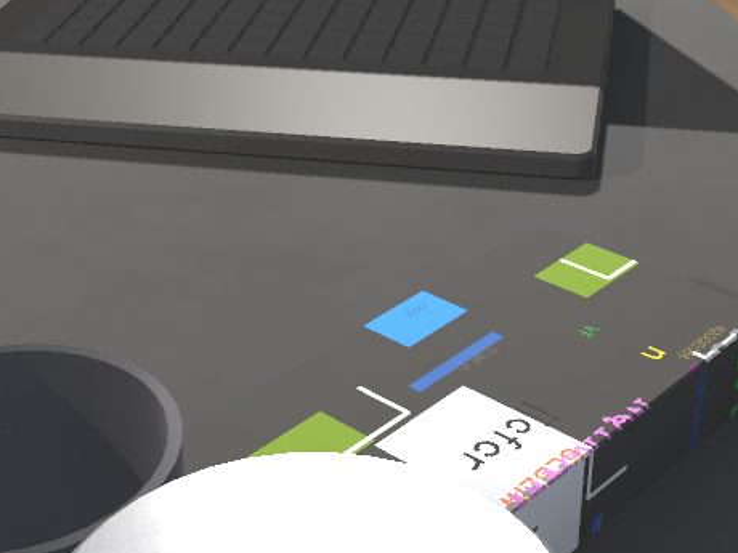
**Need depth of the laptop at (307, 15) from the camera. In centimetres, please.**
75.0

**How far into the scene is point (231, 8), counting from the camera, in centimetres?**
75.8

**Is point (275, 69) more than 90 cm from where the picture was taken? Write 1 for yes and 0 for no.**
0

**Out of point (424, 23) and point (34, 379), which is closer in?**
point (34, 379)

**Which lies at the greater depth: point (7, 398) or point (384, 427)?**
point (384, 427)

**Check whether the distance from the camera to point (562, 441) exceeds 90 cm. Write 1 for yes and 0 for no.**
0

